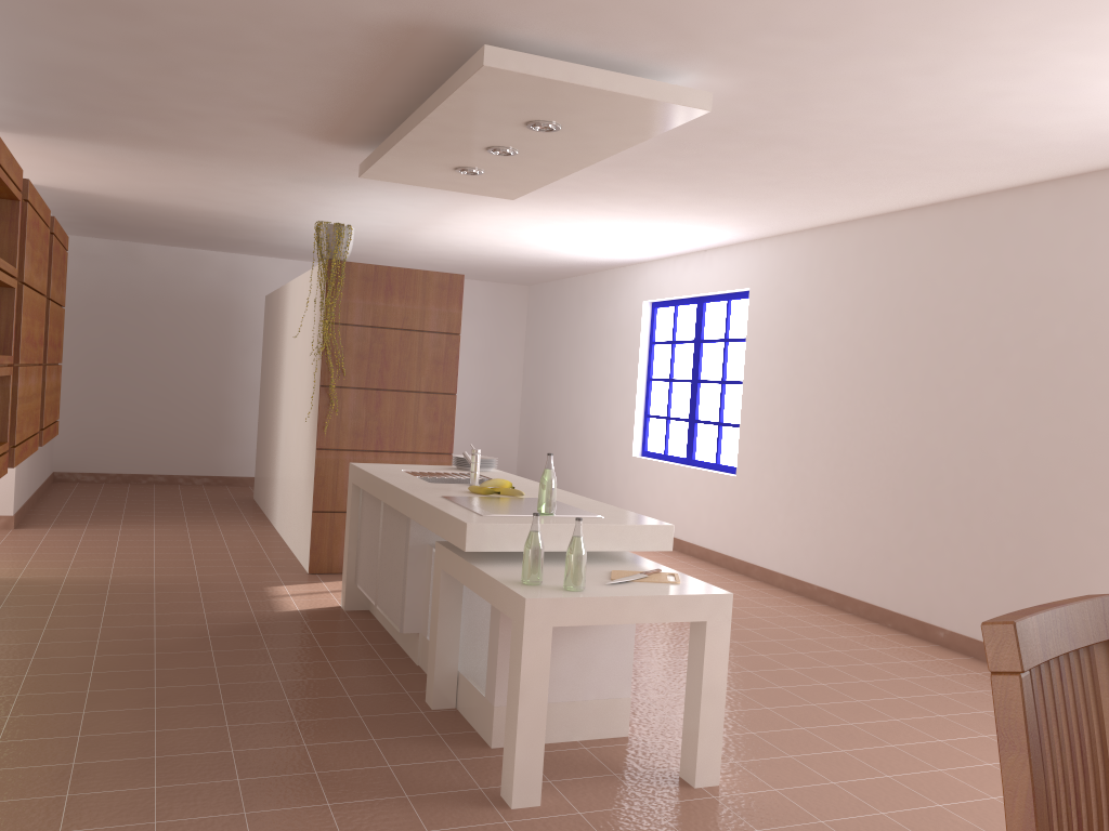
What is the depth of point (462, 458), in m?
5.375
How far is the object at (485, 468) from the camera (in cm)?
538.7
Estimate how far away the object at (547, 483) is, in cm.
367.8
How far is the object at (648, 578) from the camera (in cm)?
335.2
